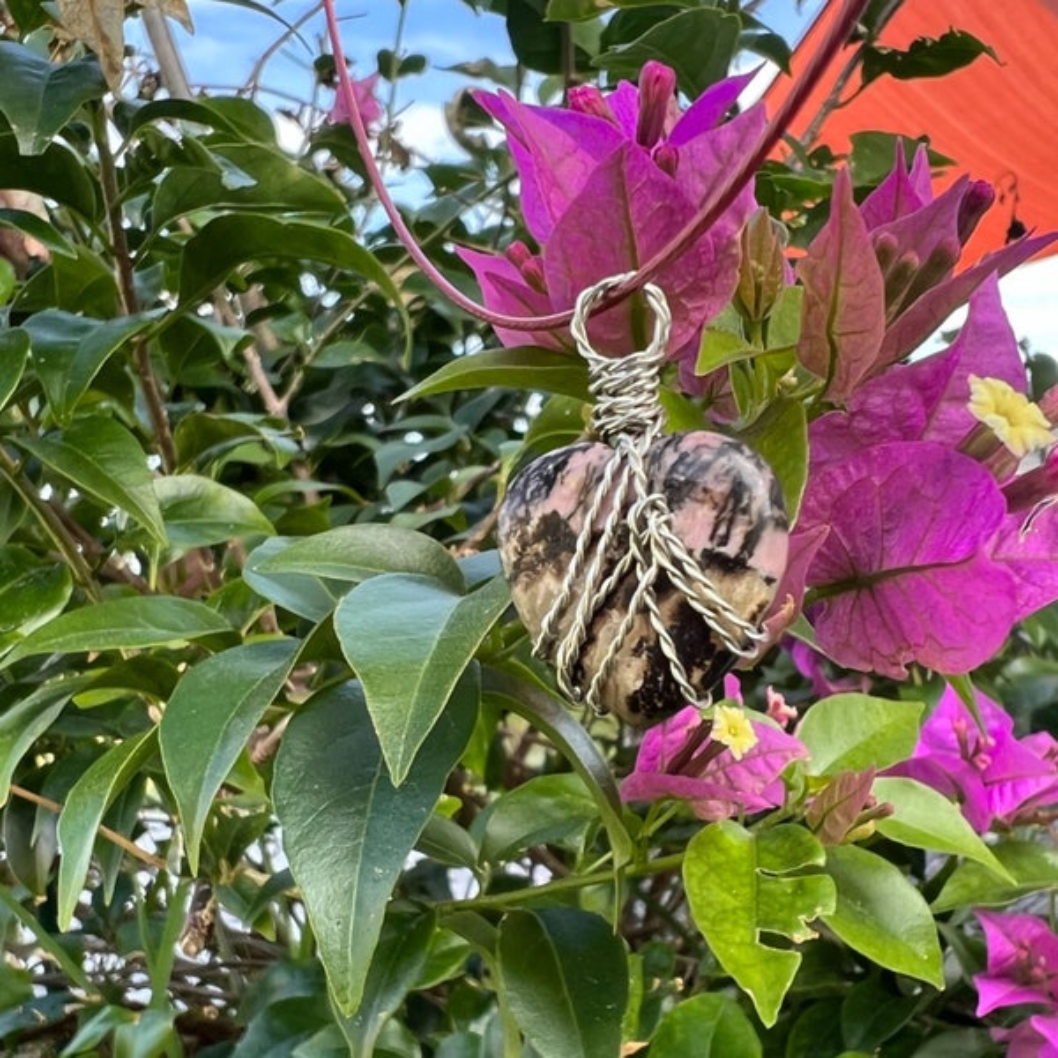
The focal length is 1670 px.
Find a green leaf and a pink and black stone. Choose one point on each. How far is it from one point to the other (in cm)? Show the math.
Green leaf: pixel (355, 820), depth: about 19.7 cm
Pink and black stone: pixel (706, 528), depth: about 17.6 cm
Offset in the image plane: about 5.2 cm
Depth offset = 19.7 - 17.6 = 2.1 cm
Total distance = sqrt(offset in the image plane^2 + depth offset^2) = sqrt(5.2^2 + 2.1^2) = 5.6 cm
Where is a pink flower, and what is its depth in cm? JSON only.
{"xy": [619, 203], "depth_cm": 19.5}
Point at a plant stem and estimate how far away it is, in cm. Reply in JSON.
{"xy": [129, 293], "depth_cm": 30.7}
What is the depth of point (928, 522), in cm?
20.7
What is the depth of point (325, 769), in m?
0.203
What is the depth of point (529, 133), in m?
0.203
